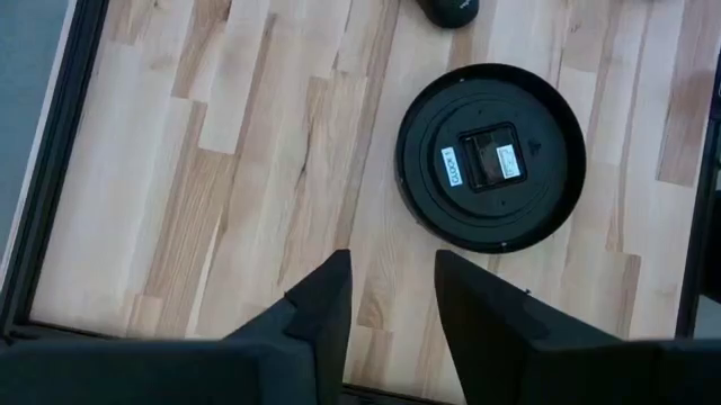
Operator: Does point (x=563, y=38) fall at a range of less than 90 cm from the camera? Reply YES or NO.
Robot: YES
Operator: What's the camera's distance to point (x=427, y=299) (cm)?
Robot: Point (x=427, y=299) has a depth from the camera of 41.1 cm.
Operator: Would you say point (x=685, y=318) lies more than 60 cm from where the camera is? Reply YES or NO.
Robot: NO
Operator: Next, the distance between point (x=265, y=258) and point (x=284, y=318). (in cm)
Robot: The real-world distance between point (x=265, y=258) and point (x=284, y=318) is approximately 36.0 cm.
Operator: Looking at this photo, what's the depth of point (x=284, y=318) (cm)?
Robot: Measured from the camera, point (x=284, y=318) is 6.5 cm away.
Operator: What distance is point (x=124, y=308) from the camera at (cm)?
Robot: The camera sees point (x=124, y=308) at a depth of 40.0 cm.
